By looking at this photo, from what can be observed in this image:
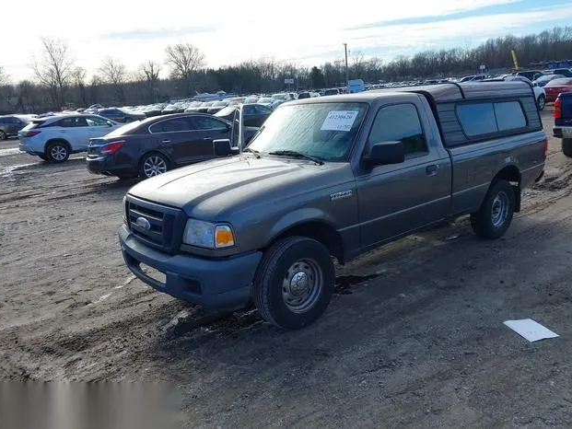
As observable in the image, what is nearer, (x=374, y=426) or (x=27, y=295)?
(x=374, y=426)

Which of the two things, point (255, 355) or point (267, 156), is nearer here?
point (255, 355)

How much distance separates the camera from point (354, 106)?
4842mm

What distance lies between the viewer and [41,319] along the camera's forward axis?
15.2 ft

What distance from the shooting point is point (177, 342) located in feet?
13.6

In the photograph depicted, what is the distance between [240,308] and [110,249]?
3.09m

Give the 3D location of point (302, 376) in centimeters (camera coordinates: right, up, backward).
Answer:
(12, -115, -356)

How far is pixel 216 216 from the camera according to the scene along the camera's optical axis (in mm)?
3665

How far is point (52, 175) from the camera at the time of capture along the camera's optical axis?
47.3 feet

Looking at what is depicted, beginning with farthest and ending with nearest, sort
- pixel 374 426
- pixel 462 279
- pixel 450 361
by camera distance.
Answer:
1. pixel 462 279
2. pixel 450 361
3. pixel 374 426

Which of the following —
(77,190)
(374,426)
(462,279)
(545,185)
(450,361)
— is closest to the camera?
(374,426)

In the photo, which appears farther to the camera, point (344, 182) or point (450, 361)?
point (344, 182)

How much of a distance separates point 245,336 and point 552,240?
4164 mm

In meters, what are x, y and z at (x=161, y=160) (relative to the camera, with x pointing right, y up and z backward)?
(-2.91, 1.26, -11.75)

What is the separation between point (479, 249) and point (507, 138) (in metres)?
1.45

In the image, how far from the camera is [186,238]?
3.81 meters

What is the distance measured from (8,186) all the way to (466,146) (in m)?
11.8

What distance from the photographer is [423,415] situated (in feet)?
10.1

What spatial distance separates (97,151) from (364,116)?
8480mm

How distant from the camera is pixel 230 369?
3.70 meters

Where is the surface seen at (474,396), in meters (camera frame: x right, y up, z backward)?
(1.21, -1.17, -3.22)

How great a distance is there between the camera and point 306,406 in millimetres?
3209

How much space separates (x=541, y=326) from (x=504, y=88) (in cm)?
344
